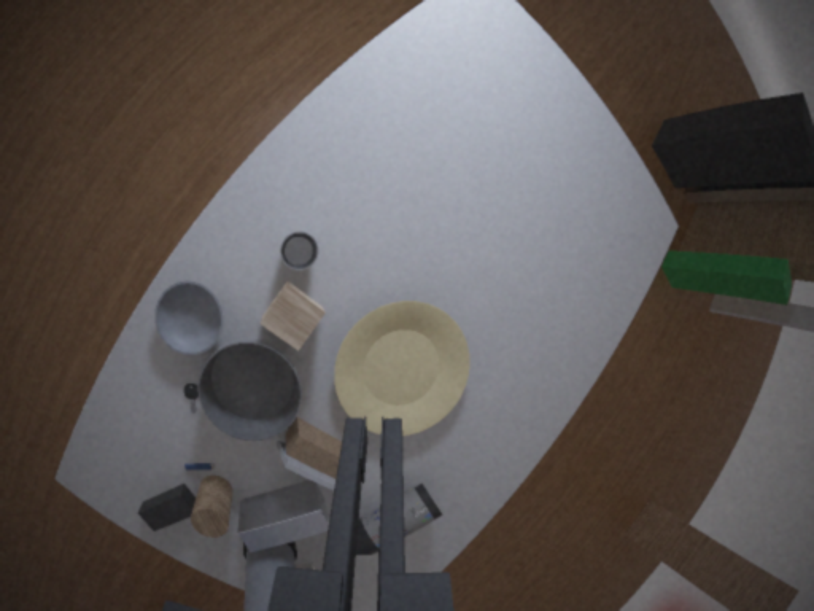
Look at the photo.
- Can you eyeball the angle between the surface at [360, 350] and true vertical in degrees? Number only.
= 69
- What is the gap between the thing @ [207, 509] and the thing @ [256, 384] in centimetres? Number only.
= 10.1
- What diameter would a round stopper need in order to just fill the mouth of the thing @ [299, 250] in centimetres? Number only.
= 4.3
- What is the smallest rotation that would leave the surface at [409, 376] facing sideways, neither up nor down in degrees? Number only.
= 90
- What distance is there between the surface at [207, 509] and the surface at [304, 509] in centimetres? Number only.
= 13.1
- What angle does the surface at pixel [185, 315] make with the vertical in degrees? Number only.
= 90
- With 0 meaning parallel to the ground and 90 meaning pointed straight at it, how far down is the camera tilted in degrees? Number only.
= 70
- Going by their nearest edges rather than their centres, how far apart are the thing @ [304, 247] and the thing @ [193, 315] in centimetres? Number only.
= 9.5
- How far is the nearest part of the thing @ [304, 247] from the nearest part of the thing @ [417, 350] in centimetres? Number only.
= 9.4
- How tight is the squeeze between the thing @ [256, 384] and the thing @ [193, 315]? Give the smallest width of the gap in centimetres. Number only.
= 0.8
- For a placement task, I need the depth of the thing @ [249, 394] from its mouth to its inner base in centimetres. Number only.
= 4.7
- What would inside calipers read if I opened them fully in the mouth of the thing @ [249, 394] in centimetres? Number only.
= 12.6
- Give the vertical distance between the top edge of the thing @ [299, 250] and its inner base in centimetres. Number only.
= 3.5
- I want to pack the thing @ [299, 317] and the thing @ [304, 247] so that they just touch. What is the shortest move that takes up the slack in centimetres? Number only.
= 1.8
